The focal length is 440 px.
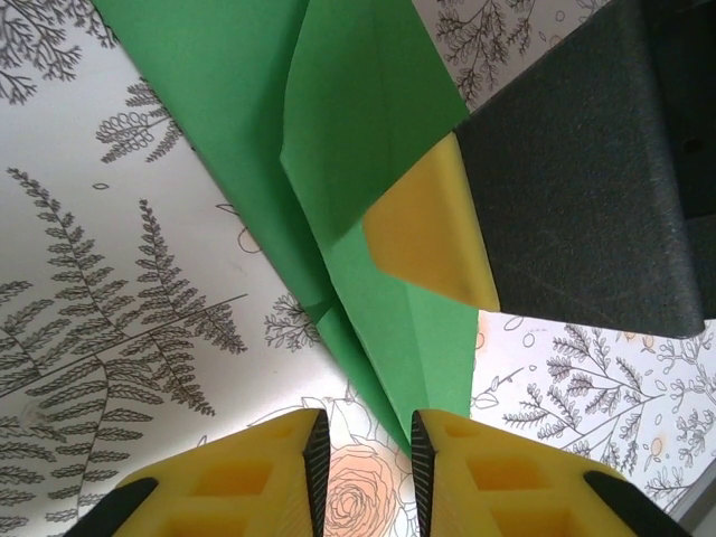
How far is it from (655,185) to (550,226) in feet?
0.055

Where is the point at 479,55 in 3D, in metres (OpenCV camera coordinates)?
(0.046, -0.084, 0.170)

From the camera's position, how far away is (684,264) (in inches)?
2.44

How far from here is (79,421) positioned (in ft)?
0.355

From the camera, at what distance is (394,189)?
0.097 meters

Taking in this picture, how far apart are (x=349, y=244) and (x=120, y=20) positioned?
8.6 cm

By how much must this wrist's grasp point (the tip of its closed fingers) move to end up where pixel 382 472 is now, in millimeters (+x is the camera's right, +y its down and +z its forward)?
(5, 35, 54)

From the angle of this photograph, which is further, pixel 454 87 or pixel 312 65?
pixel 454 87

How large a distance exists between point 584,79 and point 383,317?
9.4cm

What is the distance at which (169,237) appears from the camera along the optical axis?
11.8 cm

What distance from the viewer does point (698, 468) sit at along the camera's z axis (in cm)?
24.0

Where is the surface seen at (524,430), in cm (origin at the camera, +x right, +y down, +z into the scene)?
(6.7, 6.6, 17.9)

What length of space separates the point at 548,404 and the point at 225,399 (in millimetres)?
135

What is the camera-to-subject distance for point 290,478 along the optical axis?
2.52 inches

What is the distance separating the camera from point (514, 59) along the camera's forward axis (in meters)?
0.178

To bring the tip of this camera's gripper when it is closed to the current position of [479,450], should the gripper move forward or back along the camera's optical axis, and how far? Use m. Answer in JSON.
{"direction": "back", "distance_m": 0.023}

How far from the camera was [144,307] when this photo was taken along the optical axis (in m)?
0.115

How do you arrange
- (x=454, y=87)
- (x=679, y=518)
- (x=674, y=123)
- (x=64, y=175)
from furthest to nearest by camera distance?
(x=679, y=518), (x=454, y=87), (x=64, y=175), (x=674, y=123)

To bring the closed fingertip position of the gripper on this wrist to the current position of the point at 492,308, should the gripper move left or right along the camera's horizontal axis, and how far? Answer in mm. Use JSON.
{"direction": "right", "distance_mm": 23}

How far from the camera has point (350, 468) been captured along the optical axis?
14.2 cm

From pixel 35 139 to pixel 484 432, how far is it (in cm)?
12.1

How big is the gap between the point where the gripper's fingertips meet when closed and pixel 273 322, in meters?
0.050

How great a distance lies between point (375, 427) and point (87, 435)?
8.4 centimetres

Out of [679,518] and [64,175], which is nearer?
[64,175]

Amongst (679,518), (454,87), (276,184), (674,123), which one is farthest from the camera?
(679,518)

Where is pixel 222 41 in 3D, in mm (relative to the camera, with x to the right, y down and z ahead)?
(-40, -65, 124)
